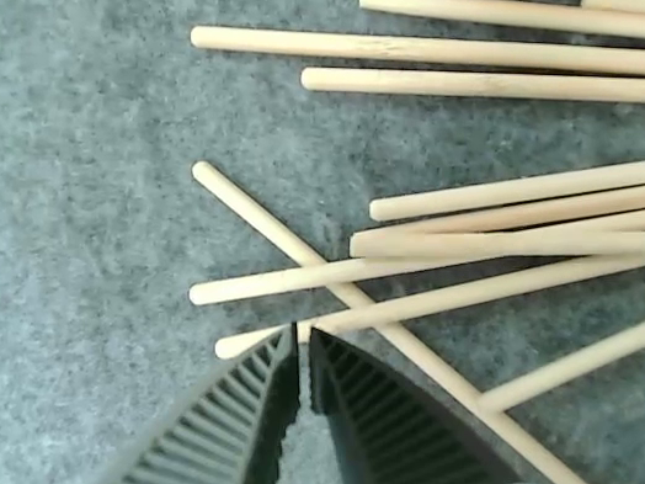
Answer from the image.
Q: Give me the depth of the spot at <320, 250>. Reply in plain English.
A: About 15.4 cm.
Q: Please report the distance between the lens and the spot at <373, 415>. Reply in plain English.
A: It's about 9.9 cm away.
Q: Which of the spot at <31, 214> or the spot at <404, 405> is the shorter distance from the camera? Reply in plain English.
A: The spot at <404, 405> is the nearer one.
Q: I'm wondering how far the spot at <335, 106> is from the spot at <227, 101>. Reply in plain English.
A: 3.0 cm or so.
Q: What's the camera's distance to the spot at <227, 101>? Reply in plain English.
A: Depth: 15.4 cm.
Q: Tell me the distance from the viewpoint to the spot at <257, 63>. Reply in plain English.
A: 15.3 cm, roughly.
